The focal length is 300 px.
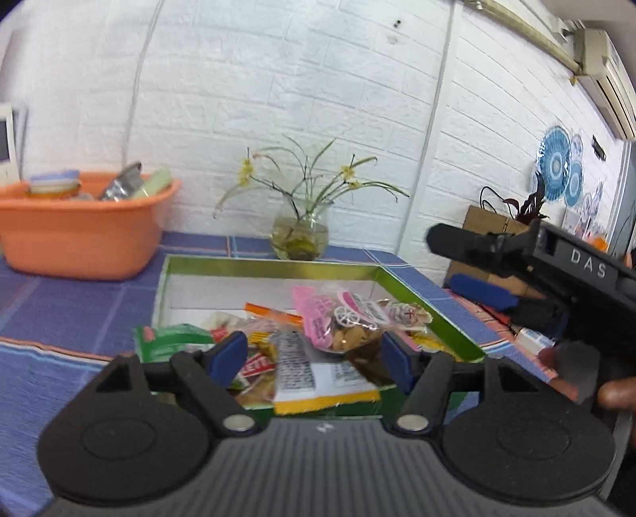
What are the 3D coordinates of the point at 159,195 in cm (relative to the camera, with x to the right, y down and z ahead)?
(-21.7, -8.9, 33.2)

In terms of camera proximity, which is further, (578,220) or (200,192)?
(578,220)

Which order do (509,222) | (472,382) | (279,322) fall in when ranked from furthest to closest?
(509,222) > (279,322) > (472,382)

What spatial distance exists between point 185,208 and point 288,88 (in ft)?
1.04

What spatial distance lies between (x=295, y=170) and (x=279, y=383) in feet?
1.65

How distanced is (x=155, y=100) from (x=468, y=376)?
62.4cm

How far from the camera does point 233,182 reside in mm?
559

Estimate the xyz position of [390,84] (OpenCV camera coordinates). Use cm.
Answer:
(14.3, -40.7, 57.1)

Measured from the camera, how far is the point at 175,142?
1.592 ft

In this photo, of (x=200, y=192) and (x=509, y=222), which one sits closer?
(x=200, y=192)

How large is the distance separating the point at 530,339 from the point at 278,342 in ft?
2.06

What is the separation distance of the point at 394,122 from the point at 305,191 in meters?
0.29

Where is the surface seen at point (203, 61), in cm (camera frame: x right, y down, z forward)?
(-23.9, -39.0, 43.4)

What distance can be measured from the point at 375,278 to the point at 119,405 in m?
0.38

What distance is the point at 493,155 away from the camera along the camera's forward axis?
73.8 cm

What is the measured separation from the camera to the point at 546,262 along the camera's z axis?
0.322ft

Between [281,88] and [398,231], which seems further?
[398,231]

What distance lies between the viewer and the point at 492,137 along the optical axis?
71.3 centimetres

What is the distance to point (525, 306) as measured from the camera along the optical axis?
0.19 metres

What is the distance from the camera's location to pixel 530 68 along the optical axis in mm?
647

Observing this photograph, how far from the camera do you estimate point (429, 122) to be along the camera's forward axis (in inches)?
25.13

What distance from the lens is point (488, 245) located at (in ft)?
0.46

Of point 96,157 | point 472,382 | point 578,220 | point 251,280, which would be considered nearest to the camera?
point 472,382
